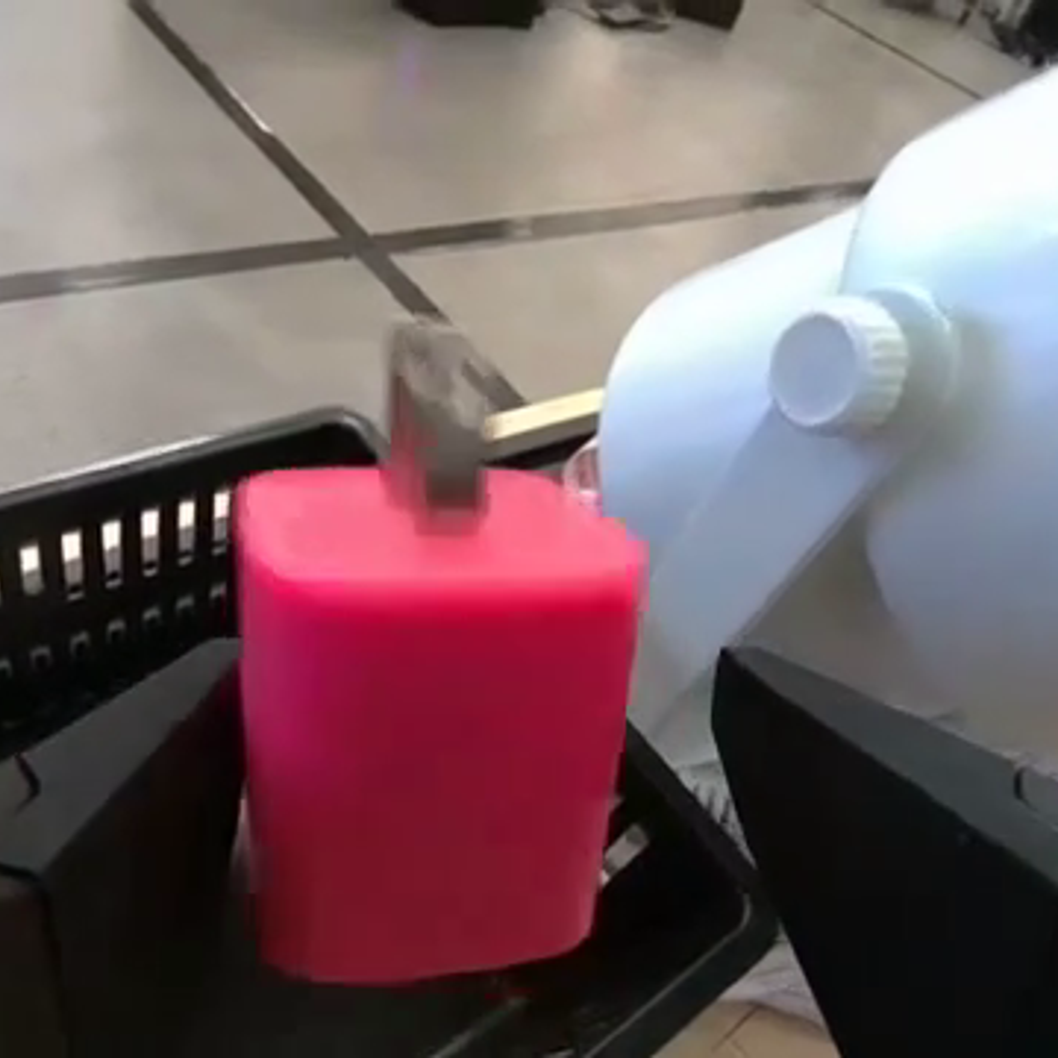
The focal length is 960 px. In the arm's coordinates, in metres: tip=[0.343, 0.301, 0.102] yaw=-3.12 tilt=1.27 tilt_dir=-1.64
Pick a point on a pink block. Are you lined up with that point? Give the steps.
Pink block: at (436, 739)
Going straight down, the gripper lands at: (484, 702)
Gap right in the image ≈ -0.011 m
Gap up in the image ≈ -0.019 m
Image right, in the arm's axes = (cos(yaw), sin(yaw)) = (cos(-3.12), sin(-3.12)) = (-1.000, -0.022)
Image up, in the arm's axes = (-sin(yaw), cos(yaw)) = (0.022, -1.000)
Move = gap right × image right + gap up × image up = -0.011 × (-1.000, -0.022) + (-0.019) × (0.022, -1.000) = (0.011, 0.019) m
Target = tip + move = (0.343, 0.301) + (0.011, 0.019) = (0.354, 0.320) m
Length of the move = √(0.011² + 0.019²) = 0.022 m
Lined up (within 0.02 m)? 0.022 ≥ 0.02, so no
